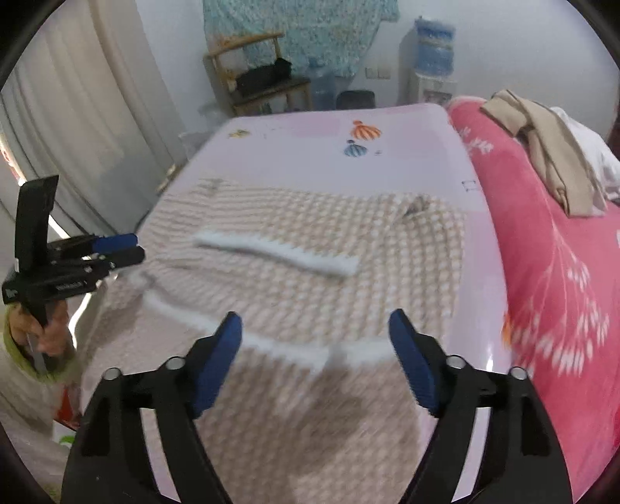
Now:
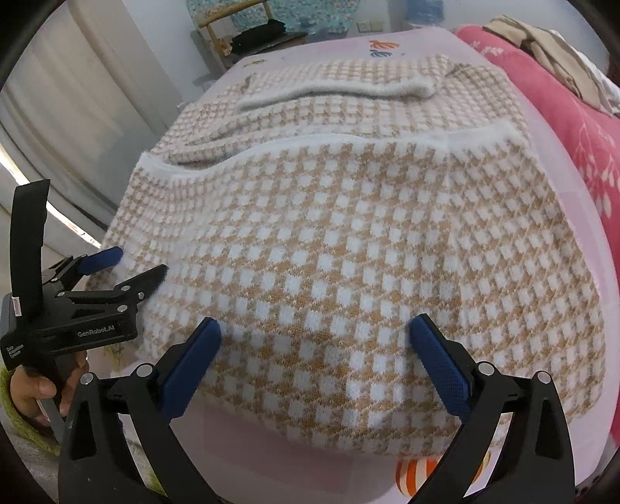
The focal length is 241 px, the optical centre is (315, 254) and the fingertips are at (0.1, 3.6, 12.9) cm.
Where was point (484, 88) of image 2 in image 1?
[428, 248]
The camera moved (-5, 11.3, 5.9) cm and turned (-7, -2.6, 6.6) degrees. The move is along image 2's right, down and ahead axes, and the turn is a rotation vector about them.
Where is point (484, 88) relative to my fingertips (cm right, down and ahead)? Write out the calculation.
Same point in image 1: (428, 248)
Lens distortion: too large to triangulate
Estimated depth ~ 14.1 cm
Right of the camera ~ 16.0 cm
Down from the camera ~ -15.6 cm
From the fingertips = (right, down, depth) - fingertips = (16.0, -15.6, 14.1) - (0.1, 3.6, 12.9) = (15.9, -19.2, 1.2) cm
Is that point where the fingertips would close? no
